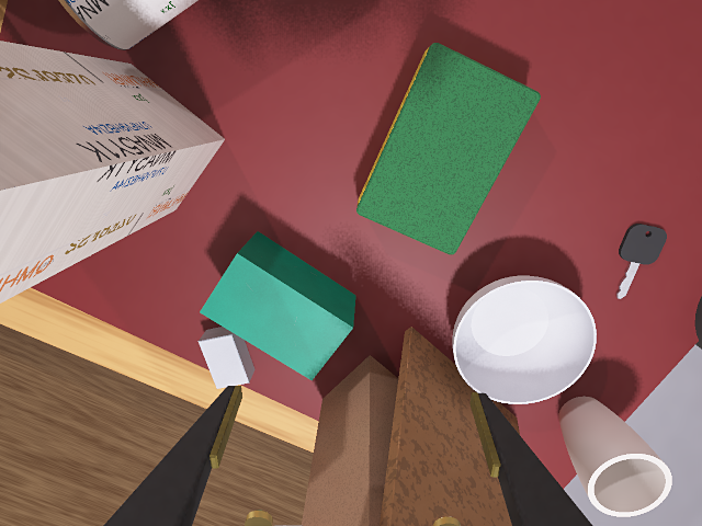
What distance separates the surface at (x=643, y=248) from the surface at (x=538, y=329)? 0.082m
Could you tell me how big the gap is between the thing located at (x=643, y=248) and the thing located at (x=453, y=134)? 0.099m
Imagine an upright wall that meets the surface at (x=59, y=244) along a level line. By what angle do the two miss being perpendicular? 90°
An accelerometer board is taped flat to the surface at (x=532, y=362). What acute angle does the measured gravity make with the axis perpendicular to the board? 46°
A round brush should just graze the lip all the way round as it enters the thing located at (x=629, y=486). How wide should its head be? 0.041m
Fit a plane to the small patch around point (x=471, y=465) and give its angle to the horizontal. 78°
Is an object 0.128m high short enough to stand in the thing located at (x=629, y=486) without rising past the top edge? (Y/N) N
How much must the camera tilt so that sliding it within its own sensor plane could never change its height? 19°
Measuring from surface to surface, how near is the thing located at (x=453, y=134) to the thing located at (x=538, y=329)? 0.030m
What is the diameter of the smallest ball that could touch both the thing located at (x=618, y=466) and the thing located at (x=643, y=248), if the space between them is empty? 0.076m
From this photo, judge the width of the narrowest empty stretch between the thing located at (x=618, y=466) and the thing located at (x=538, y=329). 0.033m
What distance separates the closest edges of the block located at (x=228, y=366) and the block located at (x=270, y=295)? 0.021m
